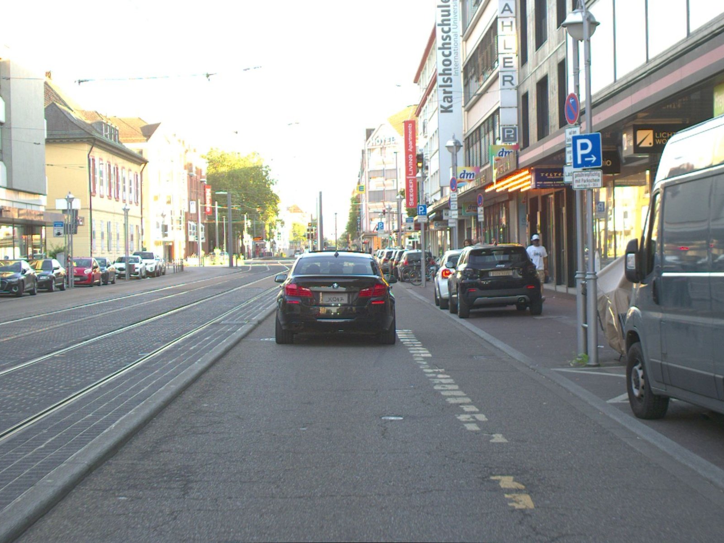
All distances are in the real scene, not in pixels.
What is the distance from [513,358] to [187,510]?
41.7ft

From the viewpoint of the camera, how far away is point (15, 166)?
3003 inches

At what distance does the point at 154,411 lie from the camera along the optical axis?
1359 centimetres

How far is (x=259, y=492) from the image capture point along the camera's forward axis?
974 centimetres

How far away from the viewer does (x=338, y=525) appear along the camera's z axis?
8434 mm

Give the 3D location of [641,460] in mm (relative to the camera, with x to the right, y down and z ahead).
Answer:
(1995, 1343, 11078)

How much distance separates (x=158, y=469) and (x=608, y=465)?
3141mm

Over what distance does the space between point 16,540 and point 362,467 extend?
3406 millimetres

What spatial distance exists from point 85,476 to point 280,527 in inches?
76.5

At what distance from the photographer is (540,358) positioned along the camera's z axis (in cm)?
2053

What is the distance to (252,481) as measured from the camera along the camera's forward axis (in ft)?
33.1

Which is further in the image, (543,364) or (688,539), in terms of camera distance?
(543,364)

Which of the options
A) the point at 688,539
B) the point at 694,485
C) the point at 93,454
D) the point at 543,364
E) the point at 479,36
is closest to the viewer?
the point at 688,539

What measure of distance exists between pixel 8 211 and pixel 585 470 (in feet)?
196

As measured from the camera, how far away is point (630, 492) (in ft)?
31.7

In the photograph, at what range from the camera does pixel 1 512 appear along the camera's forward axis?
853 centimetres

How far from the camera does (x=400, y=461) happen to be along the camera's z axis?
10974 mm

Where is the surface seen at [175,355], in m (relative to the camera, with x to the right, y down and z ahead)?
(-2.52, 1.13, 21.03)

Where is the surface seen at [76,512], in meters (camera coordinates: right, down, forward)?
(-1.64, 1.37, 8.88)

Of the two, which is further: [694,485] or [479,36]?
[479,36]

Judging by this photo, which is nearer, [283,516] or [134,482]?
[283,516]

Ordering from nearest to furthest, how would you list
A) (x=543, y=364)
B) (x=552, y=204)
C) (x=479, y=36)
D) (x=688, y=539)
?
(x=688, y=539) → (x=543, y=364) → (x=552, y=204) → (x=479, y=36)

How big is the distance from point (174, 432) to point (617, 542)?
18.1 ft
